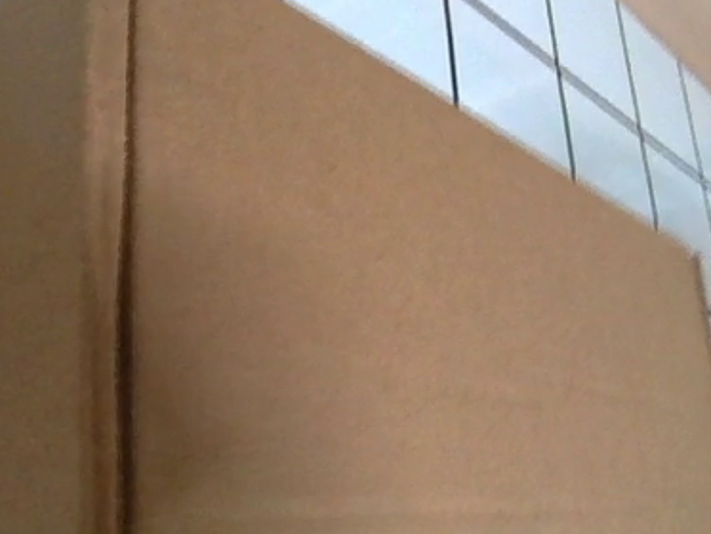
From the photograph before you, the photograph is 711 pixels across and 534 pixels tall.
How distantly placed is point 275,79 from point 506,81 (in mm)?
228

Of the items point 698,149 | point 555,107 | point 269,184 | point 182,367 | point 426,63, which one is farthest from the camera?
point 698,149

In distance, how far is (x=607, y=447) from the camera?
0.226 meters

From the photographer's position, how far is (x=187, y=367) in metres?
0.120

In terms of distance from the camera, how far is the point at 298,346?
0.142m

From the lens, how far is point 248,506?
0.122m

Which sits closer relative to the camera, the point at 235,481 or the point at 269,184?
the point at 235,481

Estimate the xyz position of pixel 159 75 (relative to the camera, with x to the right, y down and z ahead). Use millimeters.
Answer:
(-35, -34, 134)

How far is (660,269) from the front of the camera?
304 millimetres

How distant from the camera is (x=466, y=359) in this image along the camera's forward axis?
0.184m

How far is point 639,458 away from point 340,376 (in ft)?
0.437

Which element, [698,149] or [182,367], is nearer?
[182,367]

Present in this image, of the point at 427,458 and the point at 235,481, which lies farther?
the point at 427,458

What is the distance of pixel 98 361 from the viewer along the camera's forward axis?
0.107 meters

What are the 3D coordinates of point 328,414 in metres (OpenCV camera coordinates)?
(-0.005, 0.028, 0.143)

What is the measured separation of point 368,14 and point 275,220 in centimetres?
17.0

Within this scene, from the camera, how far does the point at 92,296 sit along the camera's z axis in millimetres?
110

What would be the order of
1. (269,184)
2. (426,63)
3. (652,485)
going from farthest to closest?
(426,63) > (652,485) > (269,184)

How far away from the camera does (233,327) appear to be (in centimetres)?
13.0

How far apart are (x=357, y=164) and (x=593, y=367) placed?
10.8 cm

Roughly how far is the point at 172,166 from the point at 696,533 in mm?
219

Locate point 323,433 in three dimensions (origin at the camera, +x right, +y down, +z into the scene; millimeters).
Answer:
(-6, 31, 140)

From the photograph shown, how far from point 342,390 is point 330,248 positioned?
29 millimetres
